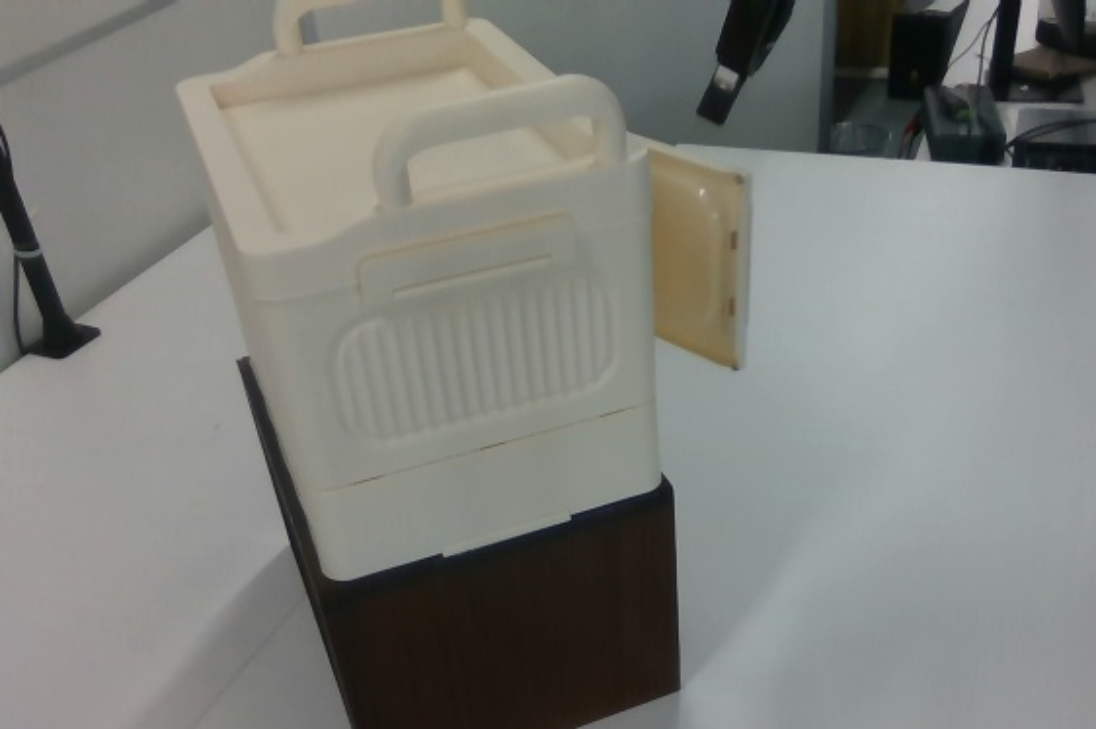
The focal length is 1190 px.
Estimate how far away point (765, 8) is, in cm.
80.5
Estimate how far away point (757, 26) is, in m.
0.816
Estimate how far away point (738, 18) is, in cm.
82.1
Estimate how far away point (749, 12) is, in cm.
81.2
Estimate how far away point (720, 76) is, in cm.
87.0
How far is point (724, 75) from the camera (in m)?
0.869
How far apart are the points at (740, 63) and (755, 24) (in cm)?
3.8
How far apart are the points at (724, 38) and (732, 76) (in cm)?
3.7
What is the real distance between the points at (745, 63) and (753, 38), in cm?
2.3
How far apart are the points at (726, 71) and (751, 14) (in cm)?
6.0
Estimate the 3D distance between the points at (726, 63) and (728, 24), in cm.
3.7
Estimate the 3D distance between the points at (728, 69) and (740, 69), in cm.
0.9
